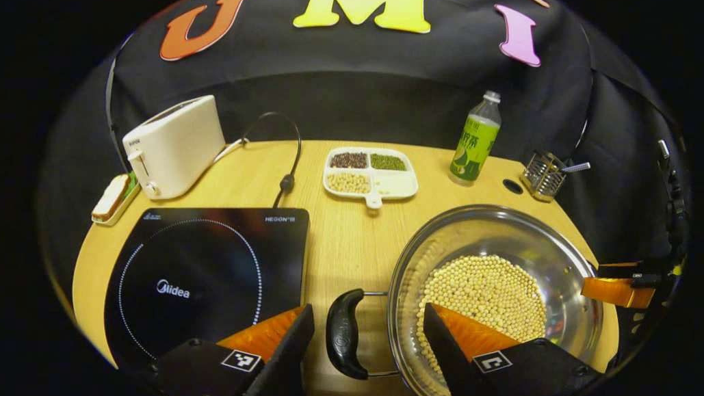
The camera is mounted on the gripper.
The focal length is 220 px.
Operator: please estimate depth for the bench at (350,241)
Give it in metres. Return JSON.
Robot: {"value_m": 0.265}
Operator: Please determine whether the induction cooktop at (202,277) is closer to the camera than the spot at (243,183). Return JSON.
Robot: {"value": true}
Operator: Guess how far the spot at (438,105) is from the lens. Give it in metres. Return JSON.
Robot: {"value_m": 0.503}
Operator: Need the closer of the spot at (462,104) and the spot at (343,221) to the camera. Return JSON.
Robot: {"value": "spot at (343,221)"}
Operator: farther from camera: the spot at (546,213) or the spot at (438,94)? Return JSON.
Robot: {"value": "spot at (438,94)"}
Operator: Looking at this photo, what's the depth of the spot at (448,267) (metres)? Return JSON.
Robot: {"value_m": 0.209}
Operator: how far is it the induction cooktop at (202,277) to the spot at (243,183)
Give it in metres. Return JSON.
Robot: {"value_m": 0.229}
